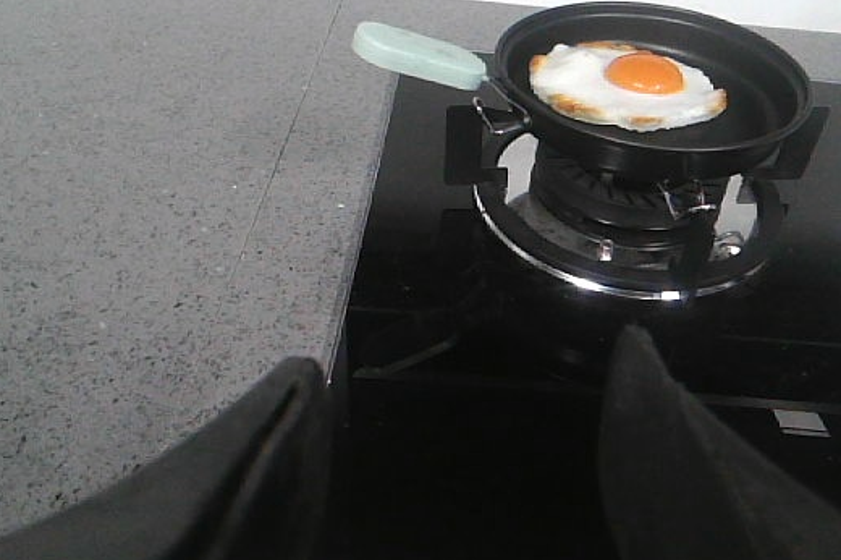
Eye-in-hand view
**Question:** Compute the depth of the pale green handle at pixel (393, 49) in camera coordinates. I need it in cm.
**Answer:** 34.9 centimetres.

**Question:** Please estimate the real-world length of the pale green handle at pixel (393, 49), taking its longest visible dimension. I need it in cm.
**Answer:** 6.2 centimetres.

